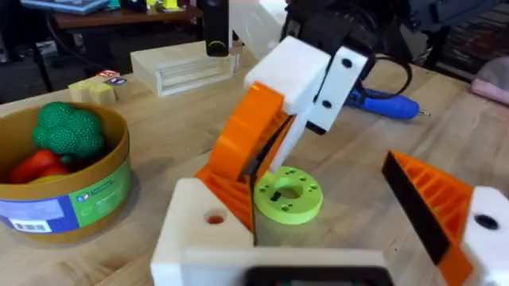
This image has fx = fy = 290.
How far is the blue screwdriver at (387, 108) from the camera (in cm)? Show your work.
Real span ~ 3.8 cm
Edge pixels: (386, 115), (390, 97)
Apparent span = sqrt((390 - 386)**2 + (115 - 97)**2) = 18 px
Depth = focal length * real span / apparent span = 290 * 3.8 / 18 = 61.2 cm
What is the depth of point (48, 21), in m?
1.30
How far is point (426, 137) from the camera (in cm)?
55.5
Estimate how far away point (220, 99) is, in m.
0.59
